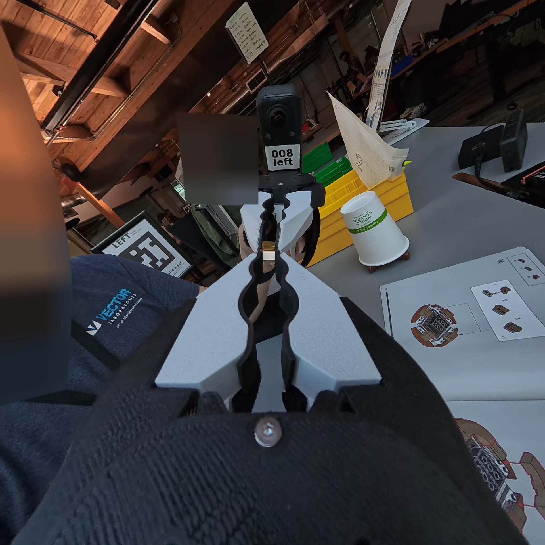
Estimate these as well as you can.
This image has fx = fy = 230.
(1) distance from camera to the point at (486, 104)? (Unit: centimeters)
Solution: ~244.4 centimeters.
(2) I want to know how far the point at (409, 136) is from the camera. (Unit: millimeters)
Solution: ~941 millimeters.
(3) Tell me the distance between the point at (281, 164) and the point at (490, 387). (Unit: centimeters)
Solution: ~30.5 centimeters.
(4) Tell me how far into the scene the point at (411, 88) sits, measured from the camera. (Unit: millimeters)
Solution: ~3503 millimeters.
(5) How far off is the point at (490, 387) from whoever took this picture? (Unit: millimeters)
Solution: ~207 millimeters.
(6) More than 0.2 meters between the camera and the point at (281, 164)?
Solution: Yep.
